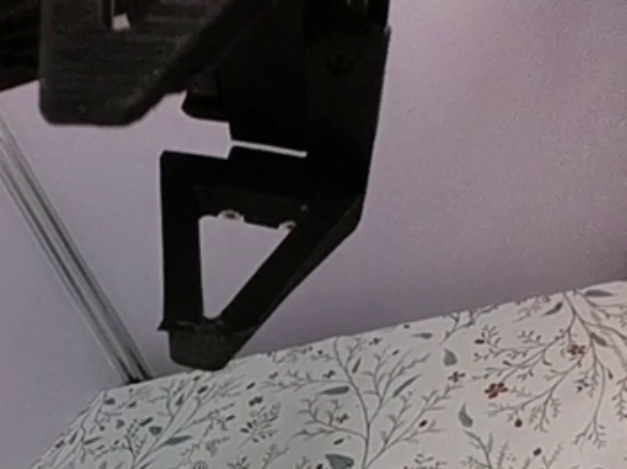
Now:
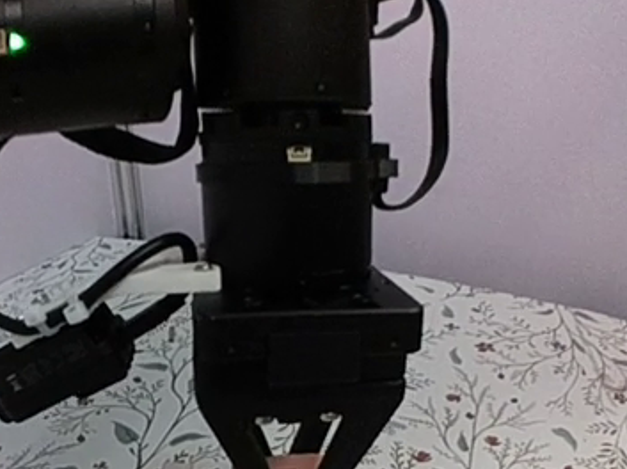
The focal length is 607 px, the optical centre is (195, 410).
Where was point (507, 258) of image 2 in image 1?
[498, 259]
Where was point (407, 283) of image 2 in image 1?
[402, 335]
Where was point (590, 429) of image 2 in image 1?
out of view
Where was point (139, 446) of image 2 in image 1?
out of view
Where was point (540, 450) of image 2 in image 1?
out of view
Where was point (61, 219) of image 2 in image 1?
[58, 392]
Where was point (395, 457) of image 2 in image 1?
out of view
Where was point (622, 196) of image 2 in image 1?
[586, 140]
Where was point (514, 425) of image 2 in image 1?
out of view
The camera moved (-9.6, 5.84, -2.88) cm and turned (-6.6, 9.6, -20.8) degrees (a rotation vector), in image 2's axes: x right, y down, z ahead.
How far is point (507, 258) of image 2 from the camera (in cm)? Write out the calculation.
Same point in image 1: (498, 259)
Lens distortion: too large to triangulate
Estimated depth ≈ 63.0 cm
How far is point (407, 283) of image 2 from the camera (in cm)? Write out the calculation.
Same point in image 1: (402, 335)
Lens distortion: too large to triangulate
Estimated depth ≈ 62.6 cm
